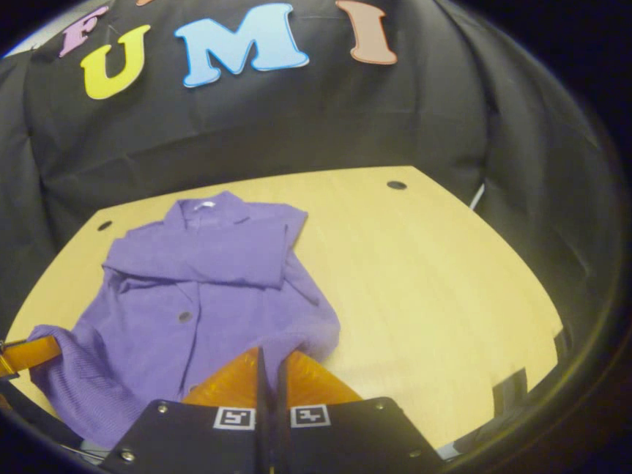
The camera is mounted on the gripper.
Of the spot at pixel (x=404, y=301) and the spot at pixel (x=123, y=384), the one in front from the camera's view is the spot at pixel (x=123, y=384).
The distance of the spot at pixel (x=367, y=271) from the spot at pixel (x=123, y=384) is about 0.379 metres.
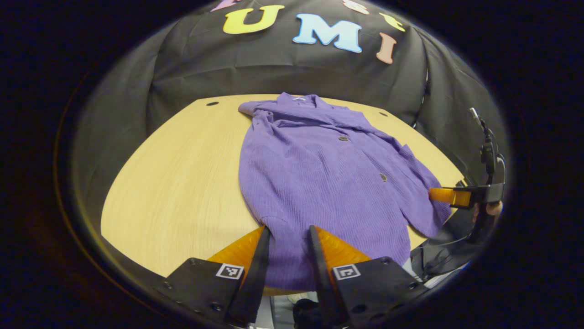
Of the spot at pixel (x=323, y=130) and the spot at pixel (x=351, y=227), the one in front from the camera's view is the spot at pixel (x=351, y=227).
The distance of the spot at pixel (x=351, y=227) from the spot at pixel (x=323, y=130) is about 0.286 metres.
